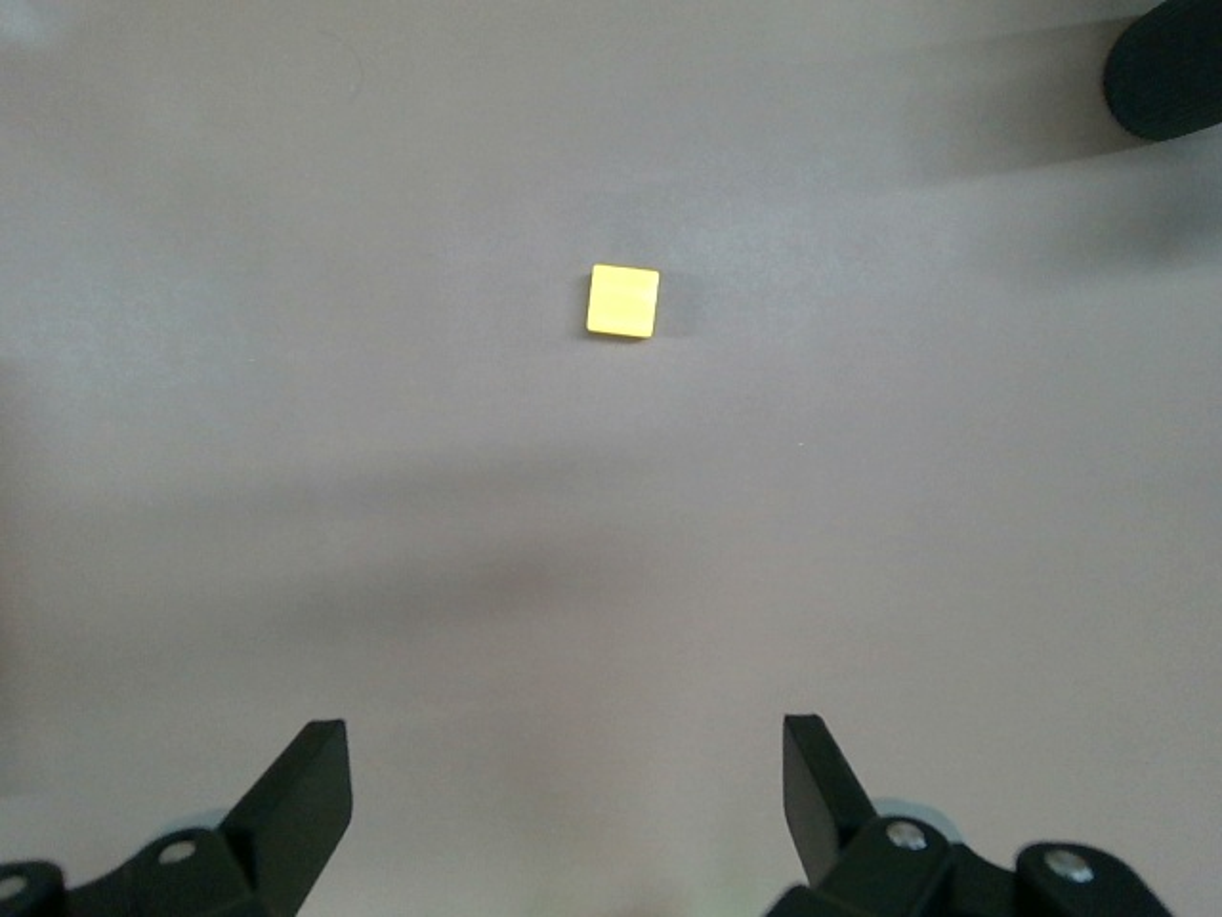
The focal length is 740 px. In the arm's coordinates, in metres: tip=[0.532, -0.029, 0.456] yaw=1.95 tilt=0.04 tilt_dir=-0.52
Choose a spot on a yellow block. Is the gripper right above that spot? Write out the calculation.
Yellow block: pixel (621, 291)
Spot straight below the gripper: (614, 457)
Gap right in the picture ≈ 0.008 m
Gap up in the picture ≈ 0.130 m
Picture right, in the arm's axes = (cos(yaw), sin(yaw)) = (cos(1.95), sin(1.95)) = (-0.370, 0.929)
Picture up, in the arm's axes = (-sin(yaw), cos(yaw)) = (-0.929, -0.370)
Move = gap right · picture right + gap up · picture up = 0.008 · (-0.370, 0.929) + 0.130 · (-0.929, -0.370) = (-0.124, -0.041) m
New position = tip + move = (0.532, -0.029) + (-0.124, -0.041) = (0.408, -0.070) m
Distance to move = √((-0.124)² + (-0.041)²) = 0.131 m
Lined up (within 0.02 m)? 0.131 ≥ 0.02, so no
